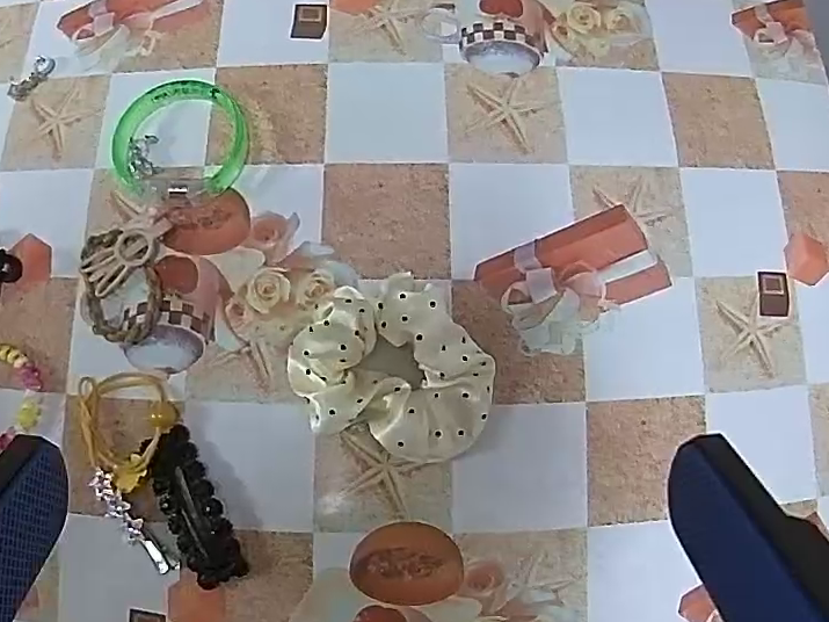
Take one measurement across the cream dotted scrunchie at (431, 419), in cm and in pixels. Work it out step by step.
True size ≈ 7.2 cm
Edges: (371, 434), (420, 286)
Apparent size = √((420 − 371)² + (434 − 286)²) = 156 px
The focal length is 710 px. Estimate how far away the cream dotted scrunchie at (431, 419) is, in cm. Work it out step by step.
Distance = focal length × true size / apparent size = 710 × 7.2 / 156 = 32.8 cm
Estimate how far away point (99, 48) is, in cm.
41.6
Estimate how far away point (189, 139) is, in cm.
39.2
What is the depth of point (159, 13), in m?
0.422
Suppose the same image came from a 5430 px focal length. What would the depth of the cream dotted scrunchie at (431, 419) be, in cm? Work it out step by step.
Distance = focal length × true size / apparent size = 5430 × 7.2 / 156 = 250.6 cm
